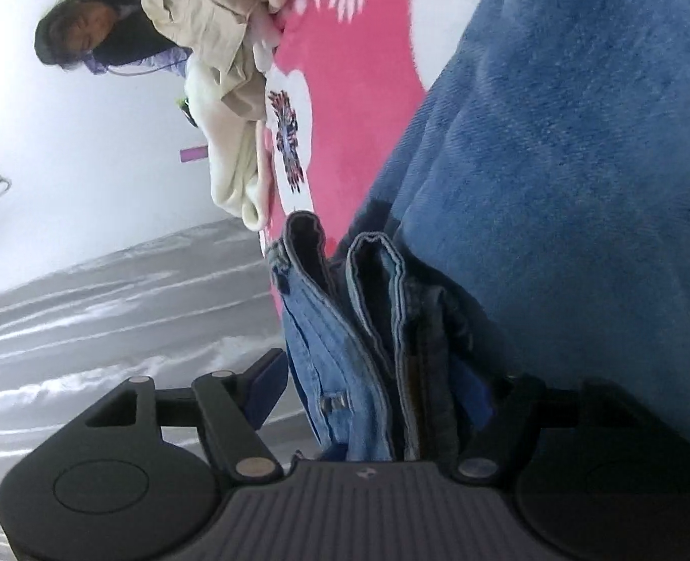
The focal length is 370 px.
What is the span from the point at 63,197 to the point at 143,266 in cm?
66.4

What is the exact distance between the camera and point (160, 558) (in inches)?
1.39

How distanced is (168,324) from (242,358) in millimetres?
391

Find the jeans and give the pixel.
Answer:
(360, 351)

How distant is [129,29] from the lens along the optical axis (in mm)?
725

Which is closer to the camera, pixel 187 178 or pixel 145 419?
pixel 145 419

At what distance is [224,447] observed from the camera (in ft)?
0.21

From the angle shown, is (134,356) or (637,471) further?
(134,356)

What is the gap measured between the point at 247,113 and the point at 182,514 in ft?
1.64

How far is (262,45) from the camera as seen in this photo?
321 mm

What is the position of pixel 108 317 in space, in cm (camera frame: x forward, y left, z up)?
(156.7, 116.3, -18.8)

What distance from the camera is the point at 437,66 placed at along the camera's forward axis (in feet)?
0.42

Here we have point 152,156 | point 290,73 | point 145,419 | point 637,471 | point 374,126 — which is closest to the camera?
point 637,471

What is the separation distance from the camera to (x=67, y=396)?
1.38m

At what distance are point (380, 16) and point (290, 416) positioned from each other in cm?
154.9

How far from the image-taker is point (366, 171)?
0.725 ft

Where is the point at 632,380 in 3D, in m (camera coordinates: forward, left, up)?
(0.070, -0.070, -0.026)

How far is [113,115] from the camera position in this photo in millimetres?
1461

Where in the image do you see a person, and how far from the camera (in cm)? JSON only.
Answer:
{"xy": [92, 26], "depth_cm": 63.8}
